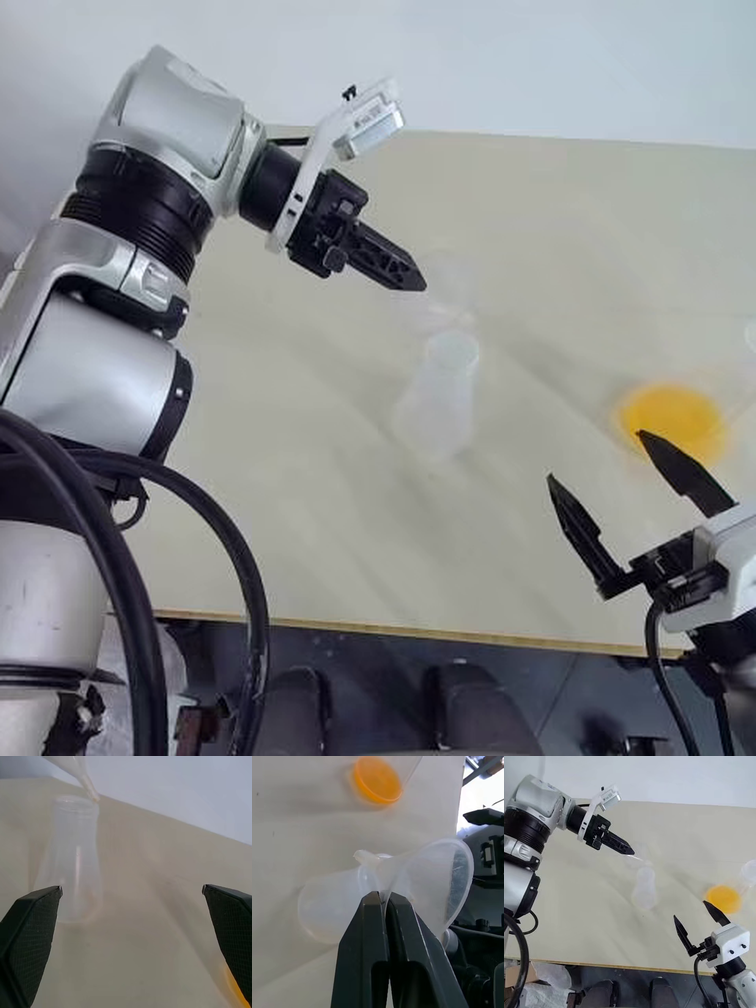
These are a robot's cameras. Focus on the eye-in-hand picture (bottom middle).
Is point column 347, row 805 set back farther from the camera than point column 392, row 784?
no
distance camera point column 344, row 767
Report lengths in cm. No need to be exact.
~32 cm
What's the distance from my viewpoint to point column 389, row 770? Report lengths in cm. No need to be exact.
~36 cm
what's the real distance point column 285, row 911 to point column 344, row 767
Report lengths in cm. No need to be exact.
~24 cm
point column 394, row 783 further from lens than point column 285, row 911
yes
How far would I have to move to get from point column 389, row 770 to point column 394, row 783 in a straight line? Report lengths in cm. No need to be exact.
~3 cm
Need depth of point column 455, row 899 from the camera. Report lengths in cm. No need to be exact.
~13 cm
